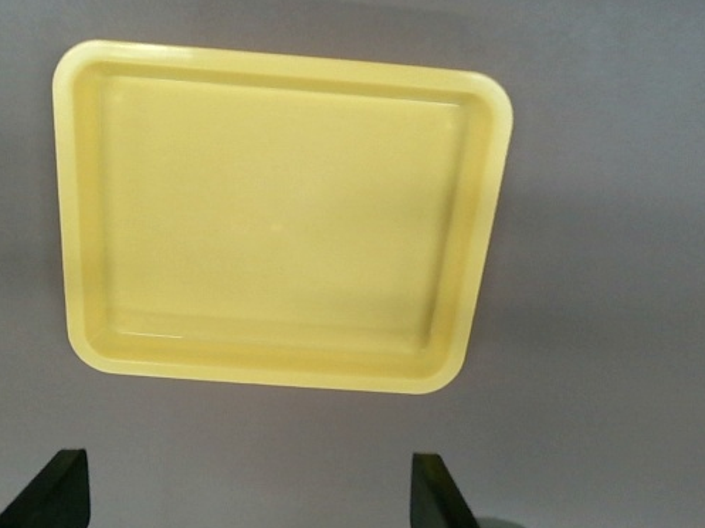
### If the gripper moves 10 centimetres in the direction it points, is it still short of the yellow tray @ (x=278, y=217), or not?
yes

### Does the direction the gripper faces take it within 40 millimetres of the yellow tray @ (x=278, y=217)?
no

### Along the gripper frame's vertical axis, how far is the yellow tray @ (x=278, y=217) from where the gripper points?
up 6.6 centimetres

